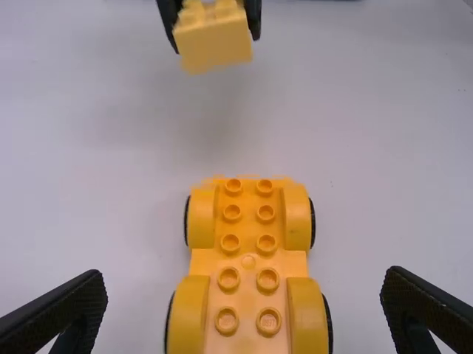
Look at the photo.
Depth aside, aligning with the paler yellow block at (211, 32) needs a move of 1 cm left and 8 cm up.
Along where the gripper points, the separation between its tips and the paler yellow block at (211, 32) is 6 cm.
